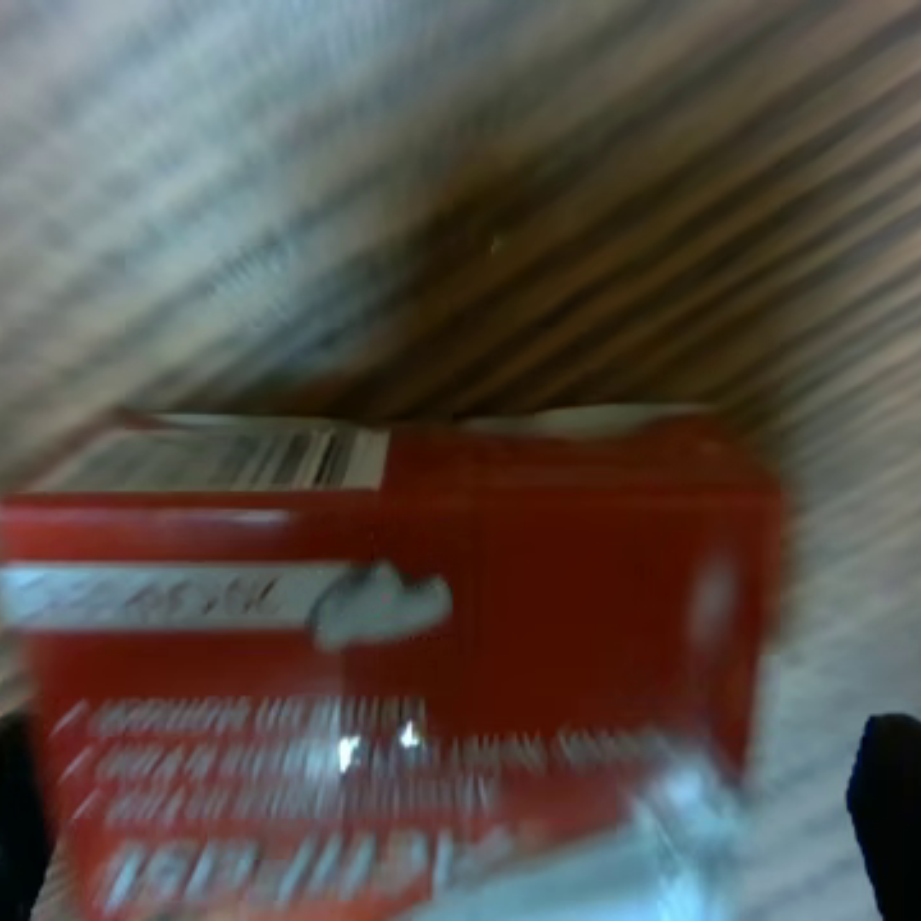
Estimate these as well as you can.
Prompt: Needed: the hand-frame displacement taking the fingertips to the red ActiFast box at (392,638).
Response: Left by 0.4 cm / up by 2.6 cm / back by 1.1 cm

